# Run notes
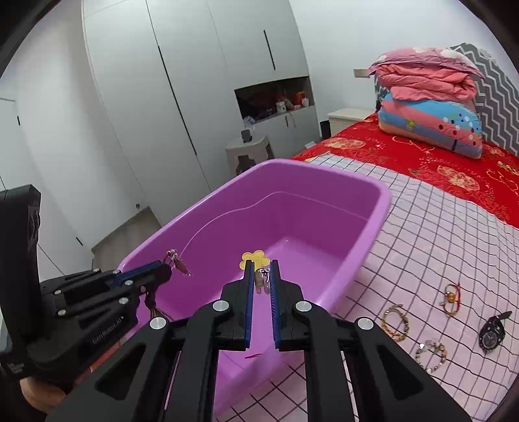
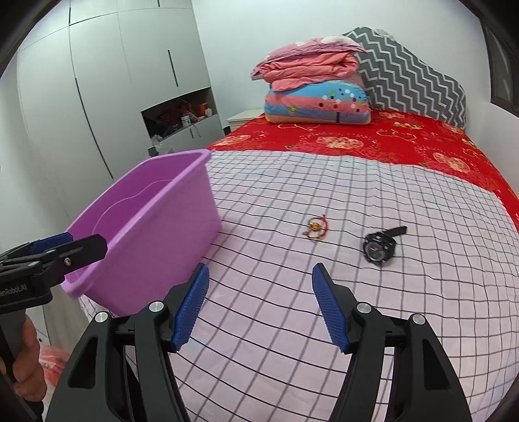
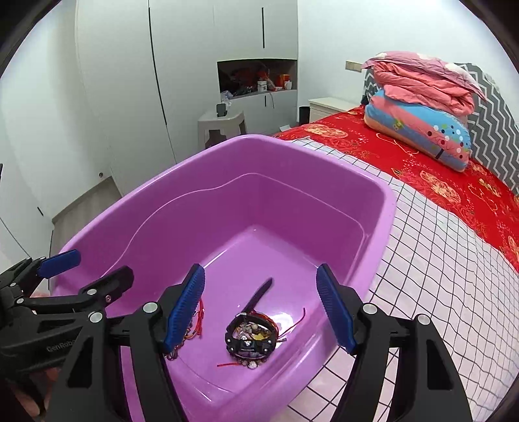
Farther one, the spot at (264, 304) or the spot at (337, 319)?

spot at (264, 304)

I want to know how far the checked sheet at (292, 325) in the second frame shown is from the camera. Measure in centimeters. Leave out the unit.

27.4

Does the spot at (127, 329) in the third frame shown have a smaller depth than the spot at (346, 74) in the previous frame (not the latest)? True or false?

true

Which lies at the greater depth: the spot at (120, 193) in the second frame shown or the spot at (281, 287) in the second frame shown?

spot at (120, 193) in the second frame shown

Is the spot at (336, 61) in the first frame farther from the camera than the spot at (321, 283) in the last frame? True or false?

true

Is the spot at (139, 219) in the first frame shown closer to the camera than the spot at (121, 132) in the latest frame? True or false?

false

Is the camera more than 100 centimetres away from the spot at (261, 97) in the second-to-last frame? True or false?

true

